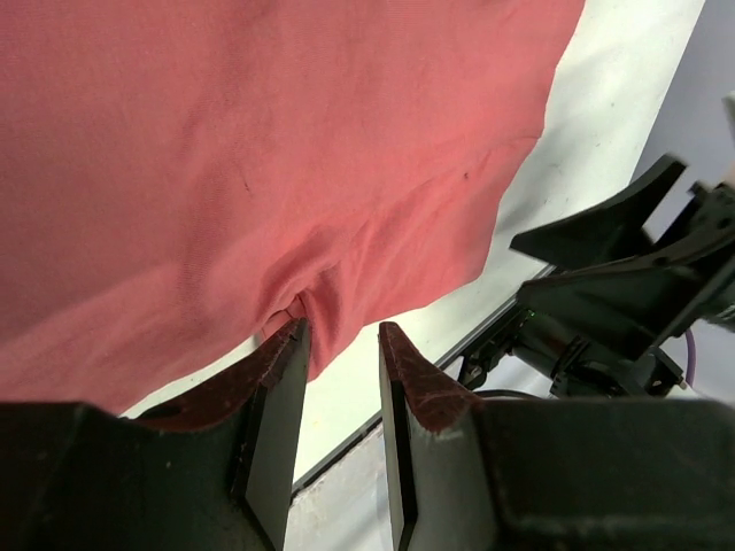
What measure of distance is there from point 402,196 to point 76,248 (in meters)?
0.151

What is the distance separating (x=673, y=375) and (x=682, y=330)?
18.3cm

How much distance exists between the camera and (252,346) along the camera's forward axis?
11.7 cm

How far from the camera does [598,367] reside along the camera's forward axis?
416mm

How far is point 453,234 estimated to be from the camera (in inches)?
11.49

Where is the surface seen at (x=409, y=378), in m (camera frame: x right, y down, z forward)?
(0.012, 0.022, 0.103)

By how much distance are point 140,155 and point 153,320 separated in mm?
62

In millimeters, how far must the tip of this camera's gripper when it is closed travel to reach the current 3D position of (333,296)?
72

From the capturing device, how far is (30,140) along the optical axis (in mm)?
115

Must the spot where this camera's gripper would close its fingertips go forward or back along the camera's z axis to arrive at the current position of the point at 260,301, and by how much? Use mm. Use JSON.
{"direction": "forward", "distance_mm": 50}

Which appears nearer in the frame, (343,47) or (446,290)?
(343,47)

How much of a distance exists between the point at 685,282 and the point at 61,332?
29.1 centimetres

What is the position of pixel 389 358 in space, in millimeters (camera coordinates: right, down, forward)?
(9, 22, 124)

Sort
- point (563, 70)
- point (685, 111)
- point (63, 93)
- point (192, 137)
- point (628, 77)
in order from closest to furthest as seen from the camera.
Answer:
point (63, 93)
point (192, 137)
point (563, 70)
point (628, 77)
point (685, 111)

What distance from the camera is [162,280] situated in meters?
0.162

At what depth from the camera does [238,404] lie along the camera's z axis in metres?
0.087

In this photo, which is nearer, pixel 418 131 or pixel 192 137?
pixel 192 137

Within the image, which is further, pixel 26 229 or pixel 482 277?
pixel 482 277

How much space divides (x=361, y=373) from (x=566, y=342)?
25.2cm

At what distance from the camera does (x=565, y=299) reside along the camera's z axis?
273 mm

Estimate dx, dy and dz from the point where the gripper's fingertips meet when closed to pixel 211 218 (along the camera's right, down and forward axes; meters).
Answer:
(-0.048, -0.039, 0.015)

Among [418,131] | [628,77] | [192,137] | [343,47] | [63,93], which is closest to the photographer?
[63,93]

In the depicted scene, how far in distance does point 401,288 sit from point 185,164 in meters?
0.160

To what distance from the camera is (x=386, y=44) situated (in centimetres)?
17.8

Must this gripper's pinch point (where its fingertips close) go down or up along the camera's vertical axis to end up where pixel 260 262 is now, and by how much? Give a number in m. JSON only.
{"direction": "up", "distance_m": 0.024}

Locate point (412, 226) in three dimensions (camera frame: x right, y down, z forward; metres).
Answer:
(0.030, -0.030, 0.252)

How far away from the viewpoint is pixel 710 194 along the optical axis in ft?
0.858
